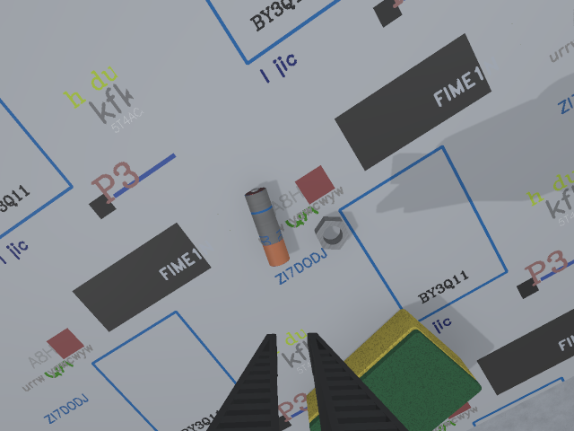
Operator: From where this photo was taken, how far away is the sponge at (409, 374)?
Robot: 9.5 inches
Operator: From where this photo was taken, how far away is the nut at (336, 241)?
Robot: 9.6 inches
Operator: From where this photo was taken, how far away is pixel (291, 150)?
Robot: 9.2 inches
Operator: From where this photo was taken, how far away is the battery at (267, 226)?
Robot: 9.1 inches
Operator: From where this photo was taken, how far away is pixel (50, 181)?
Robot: 9.2 inches
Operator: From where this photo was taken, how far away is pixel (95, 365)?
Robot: 10.7 inches
